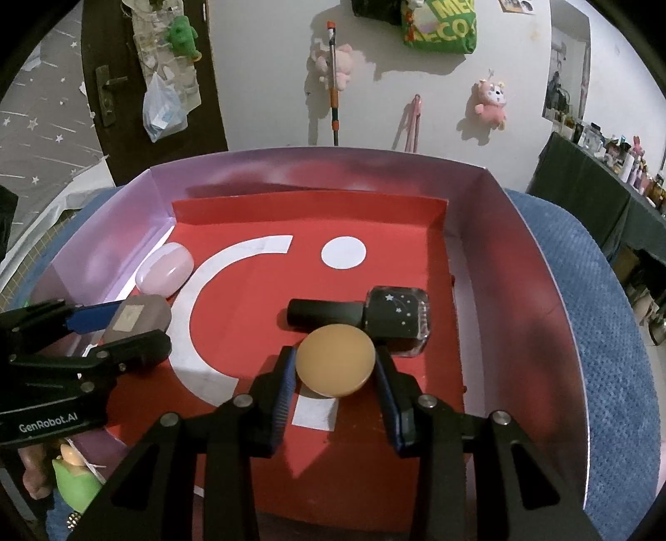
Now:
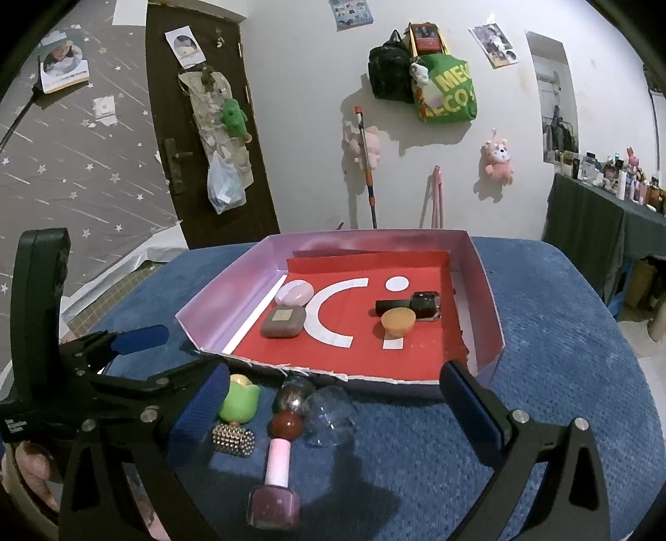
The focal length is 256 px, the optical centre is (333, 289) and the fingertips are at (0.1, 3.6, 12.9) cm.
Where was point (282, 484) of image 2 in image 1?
out of view
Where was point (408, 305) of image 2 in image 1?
[359, 320]
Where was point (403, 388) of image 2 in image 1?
out of view
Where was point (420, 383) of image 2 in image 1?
out of view
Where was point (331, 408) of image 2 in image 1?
out of view
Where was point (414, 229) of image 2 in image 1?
[388, 154]
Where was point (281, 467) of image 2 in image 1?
out of view
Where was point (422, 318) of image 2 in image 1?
[388, 353]
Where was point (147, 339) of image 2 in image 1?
out of view
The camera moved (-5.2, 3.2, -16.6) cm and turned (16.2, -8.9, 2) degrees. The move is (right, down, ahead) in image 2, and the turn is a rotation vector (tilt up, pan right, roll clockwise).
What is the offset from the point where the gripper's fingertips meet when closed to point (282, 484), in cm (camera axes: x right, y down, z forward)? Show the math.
Match in image 1: out of view, so can't triangulate
Depth ≈ 14.1 cm
Right of the camera ≈ -3.7 cm
Down from the camera ≈ 14.0 cm
Offset = (right, down, depth) - fingertips = (-3.7, 14.0, 14.1) - (0.1, 3.6, 12.9) = (-3.8, 10.4, 1.2) cm
Between the fingers? no
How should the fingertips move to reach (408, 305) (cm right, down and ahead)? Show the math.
Match in image 1: (359, 320)
Lens distortion: small
With the camera's turn undone = (359, 320) rotated by (-16.2, 8.9, -2) degrees = (407, 399)
Shift in y = 399 - 305 = 94 px
Pixels from centre = 399 - 289 = 110 px
Depth = (focal length × move down - pixels from centre × move ahead) / shift = (256 × 3.2 - 110 × (-16.6)) / 94 = (819.2 - (-1826)) / 94 = 2645.2 / 94 = 28.1 cm
Right of the camera ≈ 8.5 cm
Down from the camera ≈ 1.9 cm
Offset = (right, down, depth) - fingertips = (8.5, 1.9, 28.1) - (0.1, 3.6, 12.9) = (8.4, -1.7, 15.2) cm
Between the fingers? no
